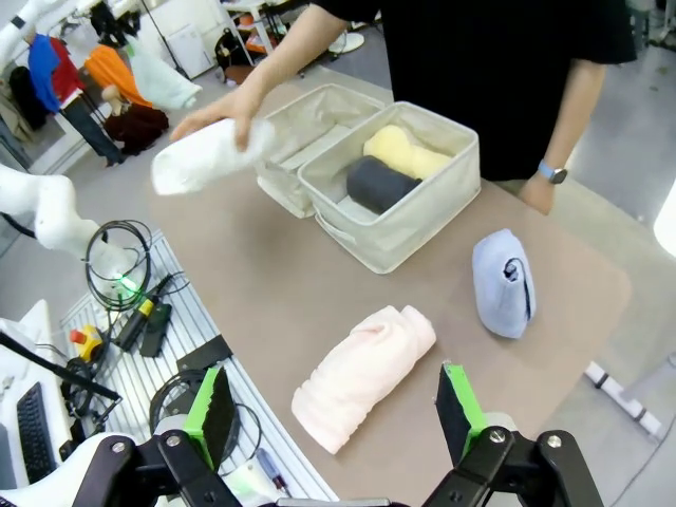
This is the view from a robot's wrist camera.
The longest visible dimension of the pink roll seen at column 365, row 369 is 0.24m.
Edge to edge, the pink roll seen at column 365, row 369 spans 0.10m.
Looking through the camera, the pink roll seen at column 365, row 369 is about 0.50m away.
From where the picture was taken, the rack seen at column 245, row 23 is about 2.99m away.
